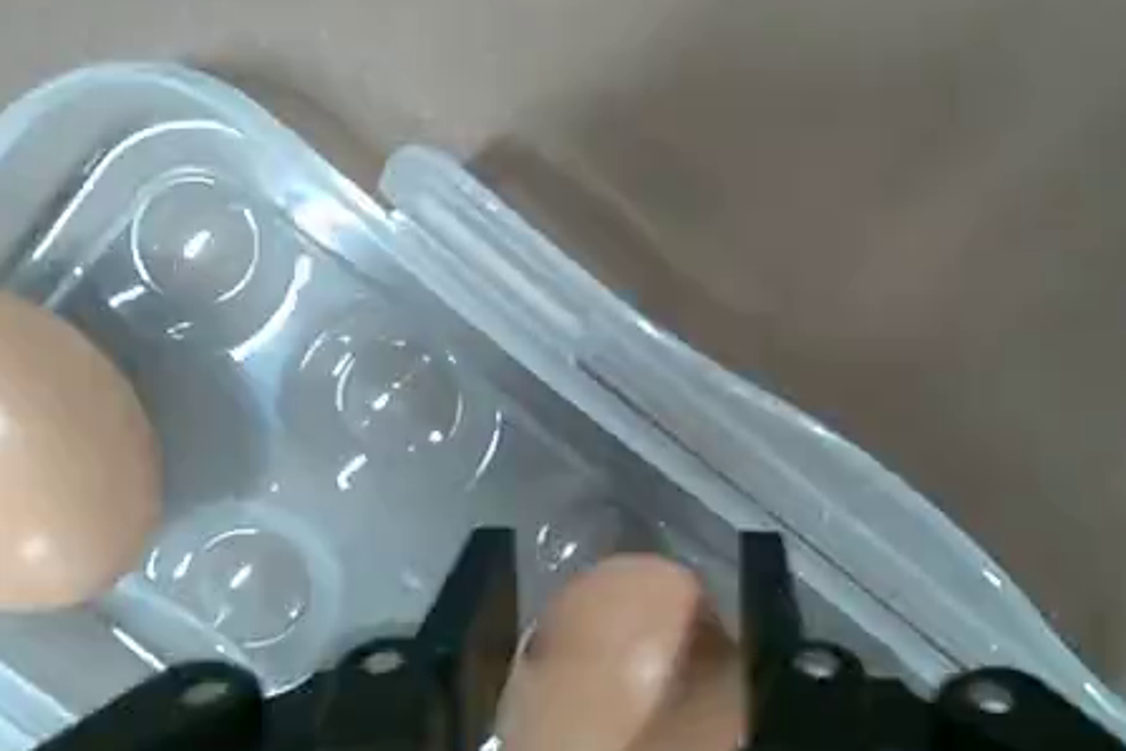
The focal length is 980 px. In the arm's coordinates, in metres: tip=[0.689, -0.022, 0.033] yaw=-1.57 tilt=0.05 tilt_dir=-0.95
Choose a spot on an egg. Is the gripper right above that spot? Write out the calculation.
Egg: at (13, 449)
Where the gripper would land: (630, 580)
Error right in the image ≈ -0.093 m
Error up in the image ≈ 0.023 m
Image right, in the arm's axes = (cos(yaw), sin(yaw)) = (cos(-1.57), sin(-1.57)) = (0.001, -1.000)
Image up, in the arm's axes = (-sin(yaw), cos(yaw)) = (1.000, 0.001)
Move = error right × image right + error up × image up = -0.093 × (0.001, -1.000) + 0.023 × (1.000, 0.001) = (0.023, 0.093) m
New position = tip + move = (0.689, -0.022) + (0.023, 0.093) = (0.712, 0.071) m
Distance to move = √(0.023² + 0.093²) = 0.096 m
Lined up (within 0.02 m)? 0.096 ≥ 0.02, so no
